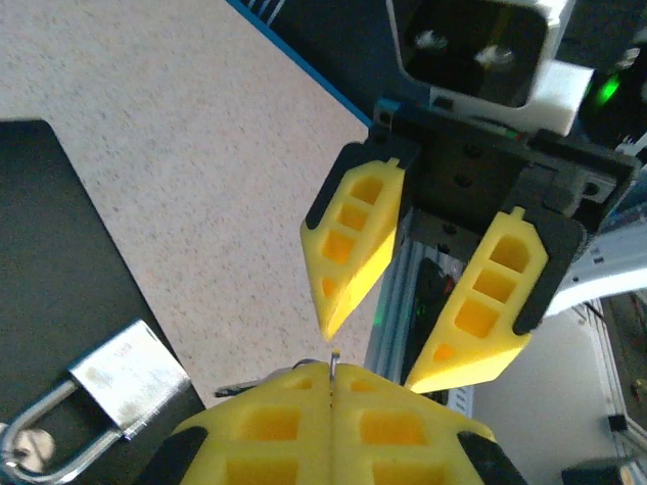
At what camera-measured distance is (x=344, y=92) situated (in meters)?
0.673

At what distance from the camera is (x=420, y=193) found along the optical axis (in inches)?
6.83

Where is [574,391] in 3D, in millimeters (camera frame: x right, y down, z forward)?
(444, 263, 694)

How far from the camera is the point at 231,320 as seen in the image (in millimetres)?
364

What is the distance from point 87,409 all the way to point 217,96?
42.6 cm

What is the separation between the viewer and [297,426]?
68 mm

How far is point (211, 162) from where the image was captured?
1.407 feet

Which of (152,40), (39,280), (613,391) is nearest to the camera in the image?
(39,280)

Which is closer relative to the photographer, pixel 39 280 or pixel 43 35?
pixel 39 280

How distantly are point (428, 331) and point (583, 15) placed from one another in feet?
1.485

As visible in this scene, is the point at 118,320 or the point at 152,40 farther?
the point at 152,40

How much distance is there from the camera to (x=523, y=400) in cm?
58.6

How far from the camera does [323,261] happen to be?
0.453 ft

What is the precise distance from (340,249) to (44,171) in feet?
0.387

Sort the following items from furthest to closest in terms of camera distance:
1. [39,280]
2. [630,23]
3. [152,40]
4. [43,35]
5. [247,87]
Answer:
[247,87] → [152,40] → [43,35] → [39,280] → [630,23]

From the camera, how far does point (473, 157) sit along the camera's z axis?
5.75 inches

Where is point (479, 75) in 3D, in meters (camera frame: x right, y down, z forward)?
(0.045, -0.048, 0.113)

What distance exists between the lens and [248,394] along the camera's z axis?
0.074m

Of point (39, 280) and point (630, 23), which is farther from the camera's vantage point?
point (39, 280)

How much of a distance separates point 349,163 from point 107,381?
10.8 centimetres

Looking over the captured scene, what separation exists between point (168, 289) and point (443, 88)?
289mm

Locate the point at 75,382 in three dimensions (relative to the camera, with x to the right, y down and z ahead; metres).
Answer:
(-0.075, 0.043, 0.120)

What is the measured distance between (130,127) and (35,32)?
0.119 m
